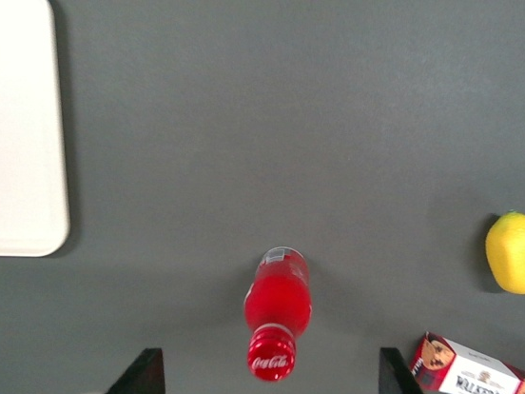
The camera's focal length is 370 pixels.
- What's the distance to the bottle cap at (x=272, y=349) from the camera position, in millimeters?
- I'd say 217 mm.
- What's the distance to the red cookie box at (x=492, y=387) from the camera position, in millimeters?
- I'd say 374 mm.
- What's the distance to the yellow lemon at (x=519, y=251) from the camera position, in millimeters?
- I'd say 344 mm.
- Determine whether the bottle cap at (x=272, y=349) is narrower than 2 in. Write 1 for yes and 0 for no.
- 1
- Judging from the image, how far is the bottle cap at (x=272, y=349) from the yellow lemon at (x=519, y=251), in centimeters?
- roughly 26.5 cm
